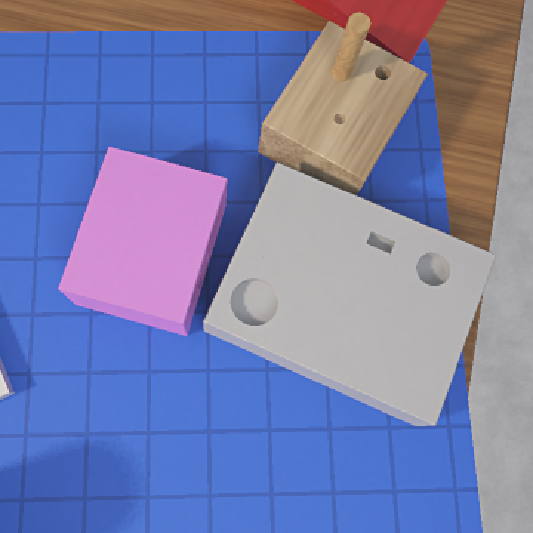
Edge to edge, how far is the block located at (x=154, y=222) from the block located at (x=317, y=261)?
0.008 metres

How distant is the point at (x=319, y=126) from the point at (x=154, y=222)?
0.095 metres

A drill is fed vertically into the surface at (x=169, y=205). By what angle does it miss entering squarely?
0 deg

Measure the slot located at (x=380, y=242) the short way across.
0.007 metres

